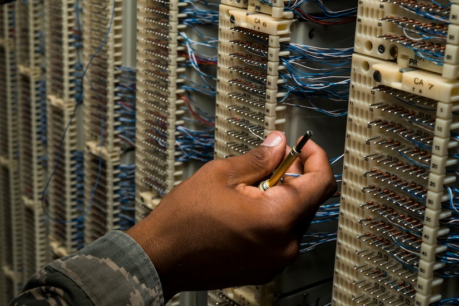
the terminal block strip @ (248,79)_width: 6.1 cm
